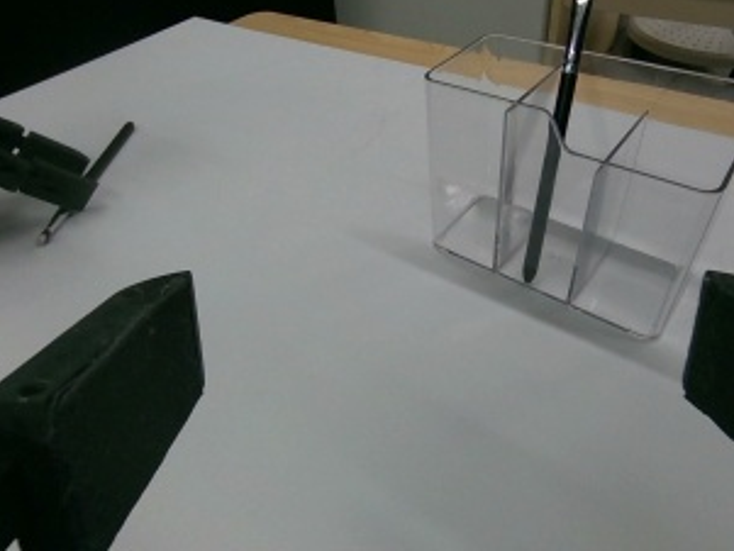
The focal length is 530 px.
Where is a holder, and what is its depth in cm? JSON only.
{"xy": [662, 127], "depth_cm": 23.9}
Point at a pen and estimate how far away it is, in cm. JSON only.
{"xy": [552, 167], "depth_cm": 21.7}
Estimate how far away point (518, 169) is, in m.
0.230
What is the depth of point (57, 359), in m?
0.063
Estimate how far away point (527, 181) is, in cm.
23.0
